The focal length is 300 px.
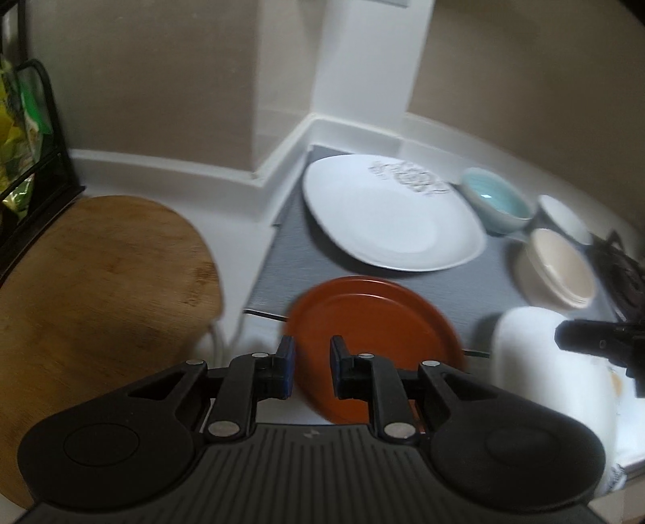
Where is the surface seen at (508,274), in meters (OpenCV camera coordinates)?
(0.270, 0.004, 0.357)

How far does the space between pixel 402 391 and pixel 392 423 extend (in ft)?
0.055

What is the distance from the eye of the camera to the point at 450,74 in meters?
0.480

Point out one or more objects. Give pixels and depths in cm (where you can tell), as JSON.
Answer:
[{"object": "brown round plate", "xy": [371, 322], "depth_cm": 27.0}, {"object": "gas hob", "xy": [621, 274]}, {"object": "wooden cutting board", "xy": [93, 290], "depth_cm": 23.2}]

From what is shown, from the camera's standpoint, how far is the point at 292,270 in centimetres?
31.1

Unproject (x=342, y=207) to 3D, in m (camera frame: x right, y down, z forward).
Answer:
(0.033, -0.077, 0.356)

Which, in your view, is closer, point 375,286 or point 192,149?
point 375,286

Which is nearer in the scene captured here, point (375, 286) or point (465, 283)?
point (375, 286)

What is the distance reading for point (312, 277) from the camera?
309mm

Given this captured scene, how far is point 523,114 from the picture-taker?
484 mm

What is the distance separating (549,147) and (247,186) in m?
0.690

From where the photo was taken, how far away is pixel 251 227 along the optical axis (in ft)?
1.133

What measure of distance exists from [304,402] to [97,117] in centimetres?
47.4

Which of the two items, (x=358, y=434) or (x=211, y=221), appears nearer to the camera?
(x=358, y=434)

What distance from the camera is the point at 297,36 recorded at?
29.5 cm

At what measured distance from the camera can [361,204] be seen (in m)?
0.372

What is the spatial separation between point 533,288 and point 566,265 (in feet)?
0.330

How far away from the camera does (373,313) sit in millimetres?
276
